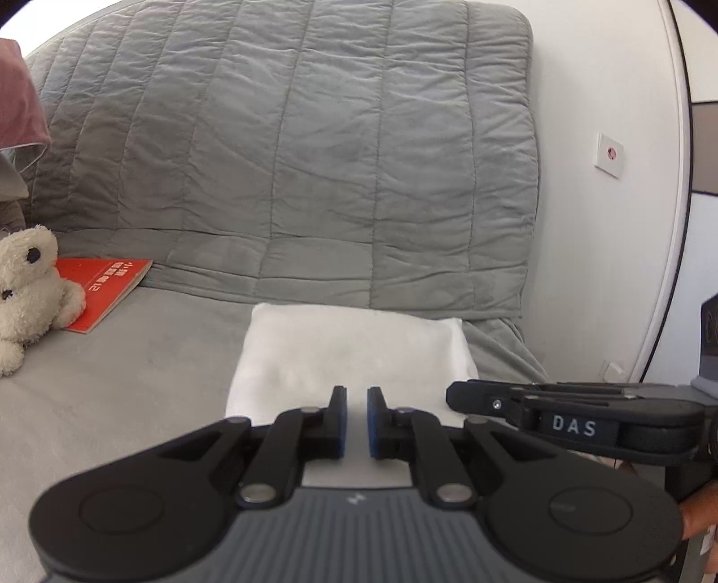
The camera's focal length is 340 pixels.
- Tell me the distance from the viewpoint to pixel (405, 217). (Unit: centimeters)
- 45.6 cm
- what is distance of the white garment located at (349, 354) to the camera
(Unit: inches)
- 8.5 in
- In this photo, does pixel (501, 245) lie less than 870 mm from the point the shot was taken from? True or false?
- true
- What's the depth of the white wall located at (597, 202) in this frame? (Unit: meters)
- 0.620 m
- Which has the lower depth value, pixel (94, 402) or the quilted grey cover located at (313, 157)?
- pixel (94, 402)
